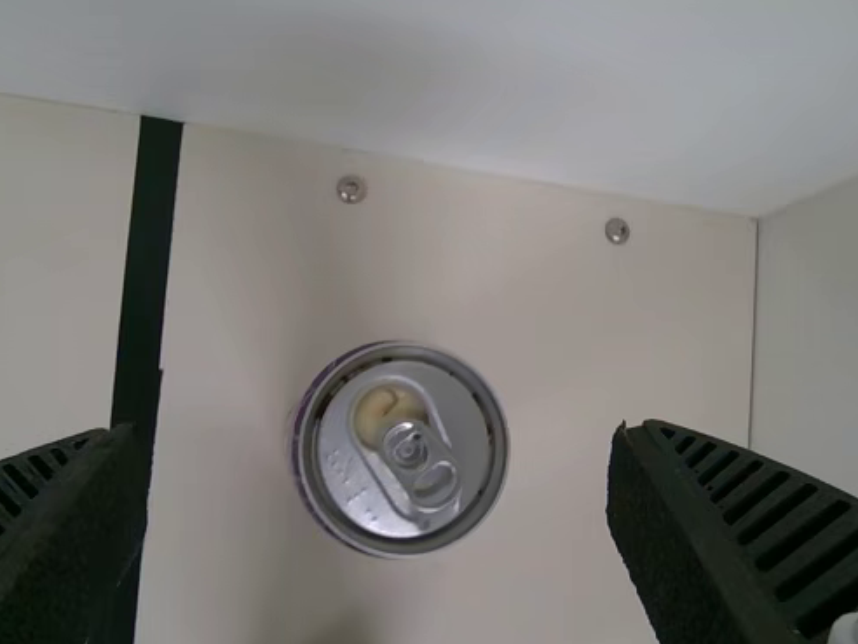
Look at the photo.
the can at pixel [398, 447] z-depth ... 17 cm
the can at pixel [398, 447] breadth ... 6 cm
